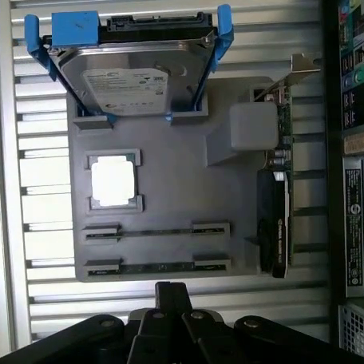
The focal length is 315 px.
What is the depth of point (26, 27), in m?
0.167
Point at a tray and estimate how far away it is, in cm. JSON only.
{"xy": [172, 196], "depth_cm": 32.7}
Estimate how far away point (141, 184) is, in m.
0.328
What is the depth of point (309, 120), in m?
0.333
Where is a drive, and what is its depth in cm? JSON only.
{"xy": [131, 80], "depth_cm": 22.7}
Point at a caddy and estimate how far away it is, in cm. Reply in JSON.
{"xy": [75, 31], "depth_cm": 17.3}
